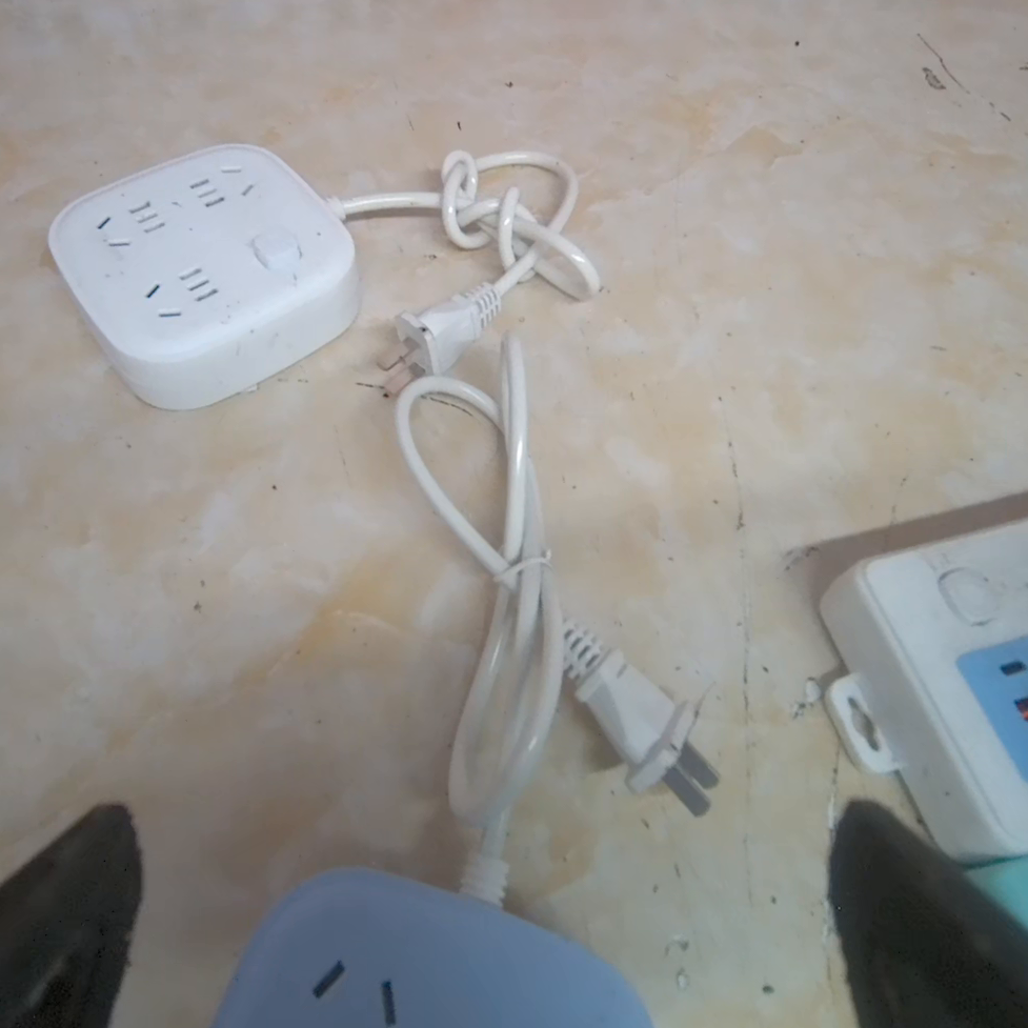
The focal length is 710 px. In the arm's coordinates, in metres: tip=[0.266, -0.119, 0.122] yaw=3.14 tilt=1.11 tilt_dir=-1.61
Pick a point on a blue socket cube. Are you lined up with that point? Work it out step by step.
Blue socket cube: at (443, 978)
Spot straight below the gripper: (454, 914)
Gap right in the picture ≈ -0.002 m
Gap up in the picture ≈ -0.012 m
Picture right, in the arm's axes = (cos(yaw), sin(yaw)) = (cos(3.14), sin(3.14)) = (-1.000, 0.002)
Picture up, in the arm's axes = (-sin(yaw), cos(yaw)) = (-0.002, -1.000)
Move = gap right * picture right + gap up * picture up = -0.002 * (-1.000, 0.002) + (-0.012) * (-0.002, -1.000) = (0.002, 0.012) m
New position = tip + move = (0.266, -0.119) + (0.002, 0.012) = (0.268, -0.107) m
Length of the move = sqrt(0.002^2 + 0.012^2) = 0.012 m
Lined up (within 0.02 m)? 0.012 < 0.02, so yes
